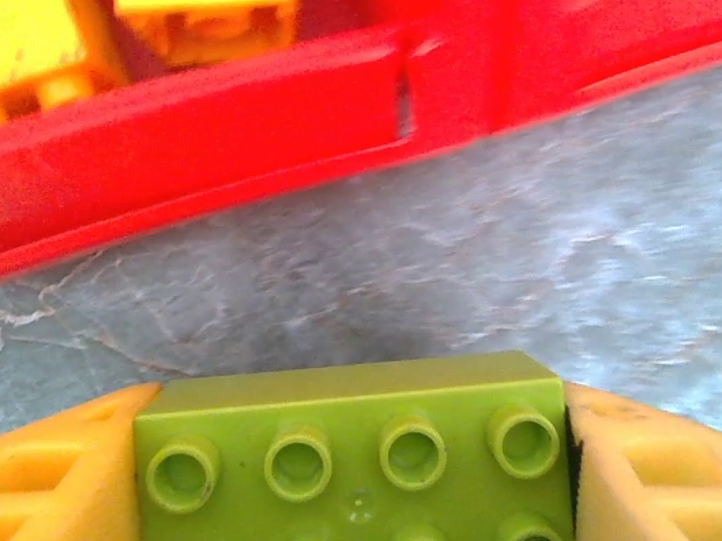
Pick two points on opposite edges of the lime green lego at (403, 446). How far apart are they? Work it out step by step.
Real size ≈ 6.1 cm
Edges: (135, 446), (564, 446)
Size in the image = 564 - 135 = 429 px
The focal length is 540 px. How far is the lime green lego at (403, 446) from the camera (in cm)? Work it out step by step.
Depth = focal length * real size / size in the image = 540 * 6.1 / 429 = 7.7 cm
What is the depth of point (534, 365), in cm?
8.6
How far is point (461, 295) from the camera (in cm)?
13.2
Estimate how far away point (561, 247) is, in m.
0.135
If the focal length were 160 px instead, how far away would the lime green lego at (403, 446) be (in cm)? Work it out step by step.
Depth = focal length * real size / size in the image = 160 * 6.1 / 429 = 2.3 cm
